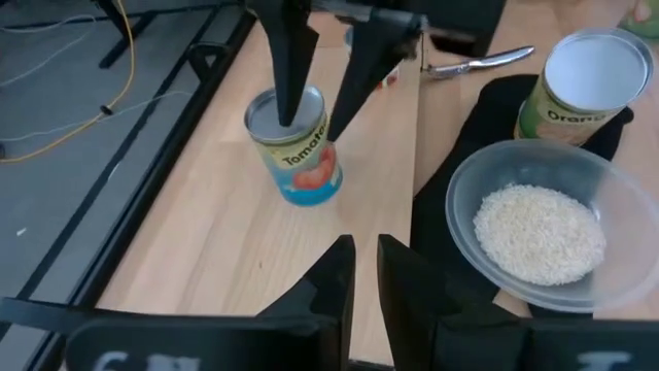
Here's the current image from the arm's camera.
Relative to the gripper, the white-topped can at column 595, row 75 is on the right.
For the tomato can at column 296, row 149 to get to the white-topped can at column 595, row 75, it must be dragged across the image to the right.
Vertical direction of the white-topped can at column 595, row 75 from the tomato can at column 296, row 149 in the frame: up
